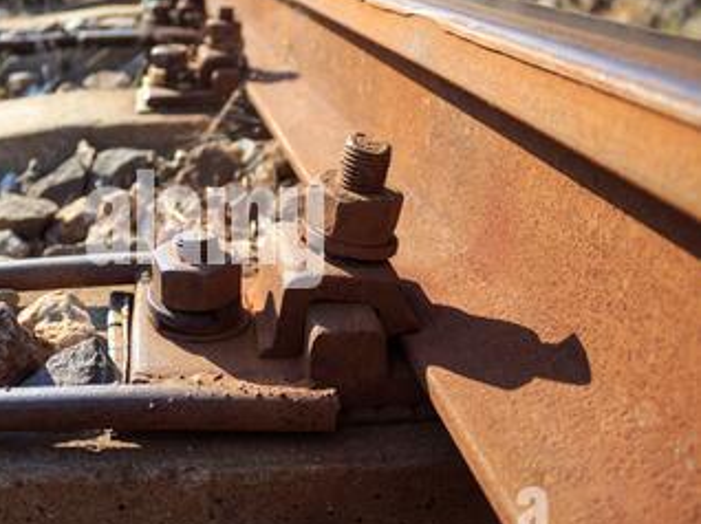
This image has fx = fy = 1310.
**I'd like the distance from the camera to the hex nut located at [192, 282]. Give it in millimetres.**
roughly 609 mm

**depth of the hex bolt located at [364, 166]
Give it in millimetres.**
roughly 581 mm

**In the actual world, the hex bolt located at [364, 166] is how far from the hex nut located at [192, 282]? Give it in millimetres.**
roughly 97 mm

**Would pixel [203, 426] be more than 300 mm from the camera in this shot? Answer yes or no.**
yes

**depth of pixel [479, 355]
Give it in millimetres.**
roughly 545 mm

**Can you measure pixel [296, 256] to pixel [203, 426]? Give it in millimetres.**
roughly 90 mm

